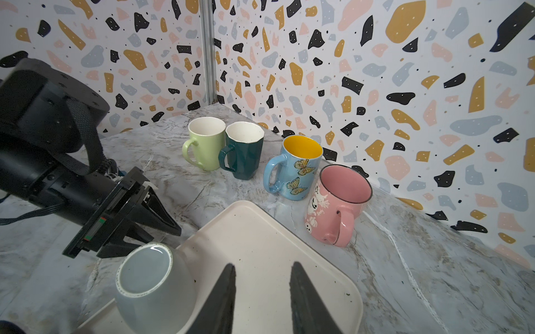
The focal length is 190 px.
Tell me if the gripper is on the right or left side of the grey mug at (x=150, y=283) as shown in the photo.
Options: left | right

right

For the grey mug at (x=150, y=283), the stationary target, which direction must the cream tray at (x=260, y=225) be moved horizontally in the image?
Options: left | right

left

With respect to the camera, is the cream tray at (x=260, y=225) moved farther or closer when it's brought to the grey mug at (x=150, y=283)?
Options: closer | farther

closer

